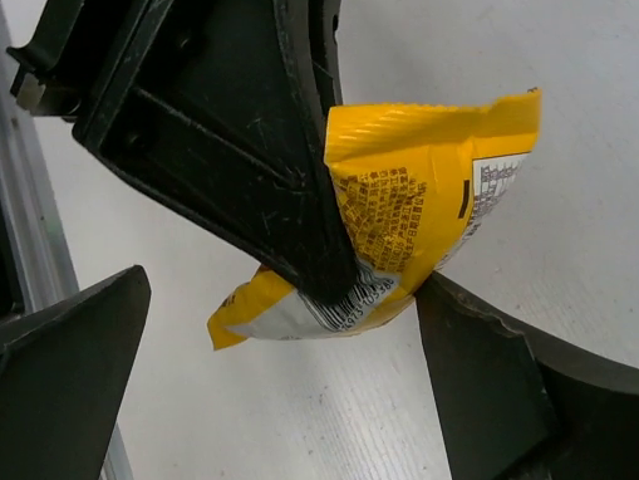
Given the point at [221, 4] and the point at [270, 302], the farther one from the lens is the point at [270, 302].
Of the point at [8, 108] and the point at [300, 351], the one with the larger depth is the point at [8, 108].
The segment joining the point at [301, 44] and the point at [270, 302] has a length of 3in.
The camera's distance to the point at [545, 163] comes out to 12in.
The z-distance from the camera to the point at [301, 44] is 5in.
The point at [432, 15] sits 14in from the camera.
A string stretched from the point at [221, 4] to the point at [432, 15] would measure 11in.
